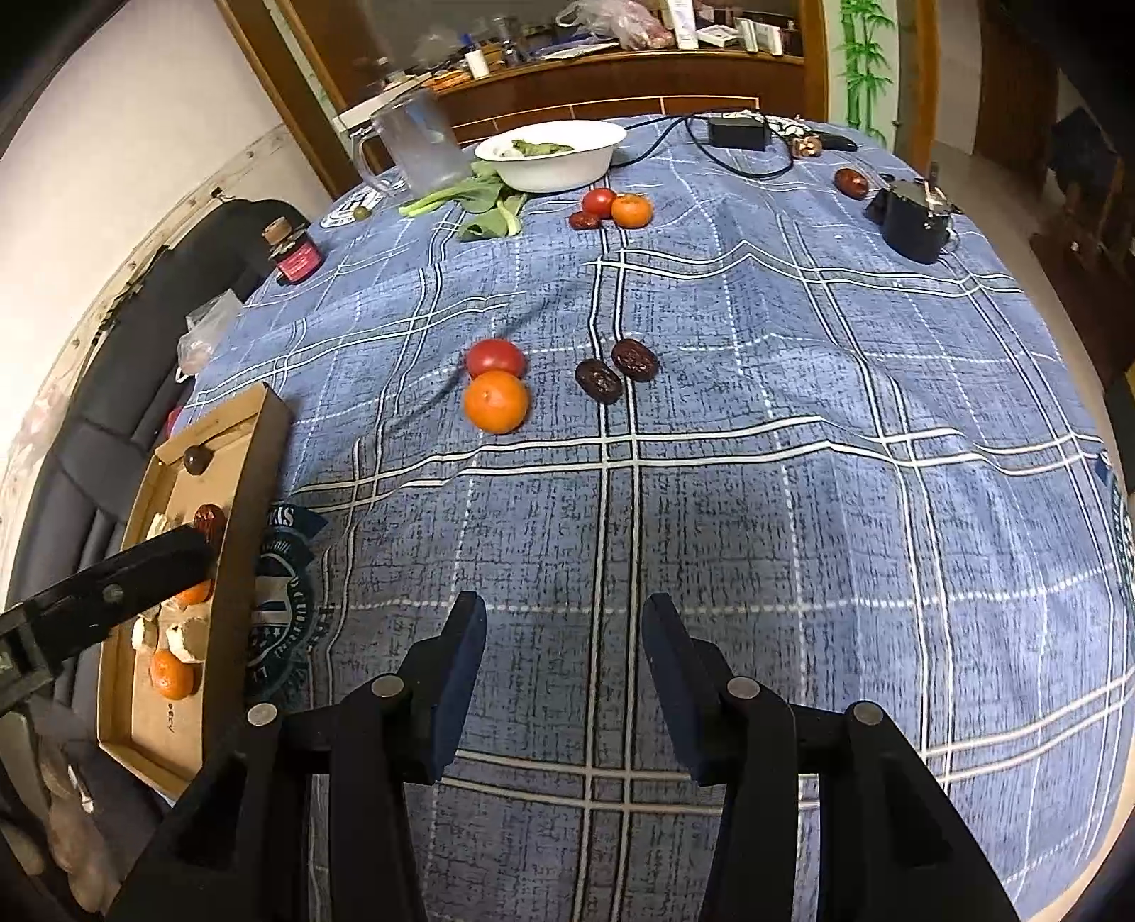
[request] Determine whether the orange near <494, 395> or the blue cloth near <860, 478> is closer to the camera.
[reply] the blue cloth
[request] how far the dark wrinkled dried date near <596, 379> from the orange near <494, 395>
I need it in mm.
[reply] 54 millimetres
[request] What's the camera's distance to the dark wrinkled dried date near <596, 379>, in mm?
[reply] 222 millimetres
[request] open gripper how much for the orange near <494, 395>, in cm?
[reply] 3.5 centimetres
